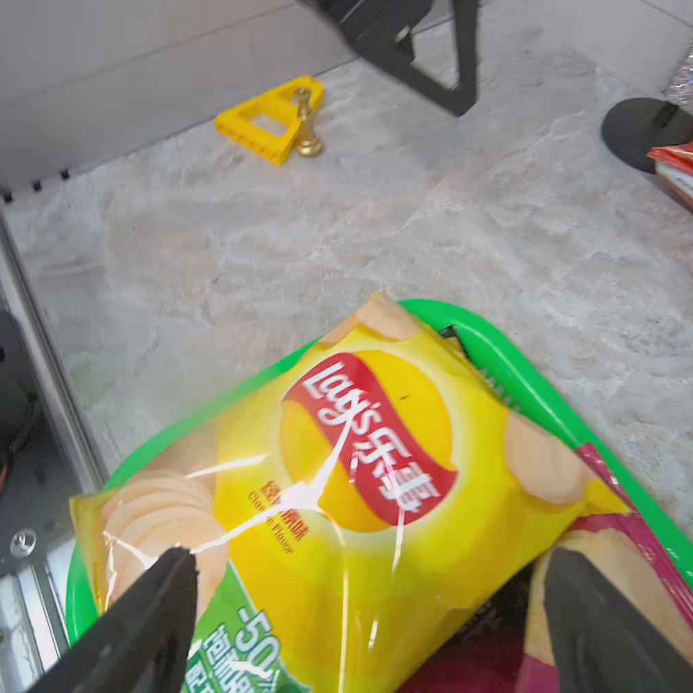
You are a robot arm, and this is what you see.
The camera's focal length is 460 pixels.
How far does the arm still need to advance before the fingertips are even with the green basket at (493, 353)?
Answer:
18.6cm
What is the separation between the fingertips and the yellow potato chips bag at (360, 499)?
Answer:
9.5cm
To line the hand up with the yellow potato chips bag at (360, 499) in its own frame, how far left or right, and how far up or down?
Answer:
0.6cm left and 6.2cm down
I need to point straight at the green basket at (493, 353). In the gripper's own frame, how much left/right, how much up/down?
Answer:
7.5cm right and 6.8cm down
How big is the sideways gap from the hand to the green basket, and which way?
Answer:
7.5cm right
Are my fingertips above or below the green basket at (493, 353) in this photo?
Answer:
below
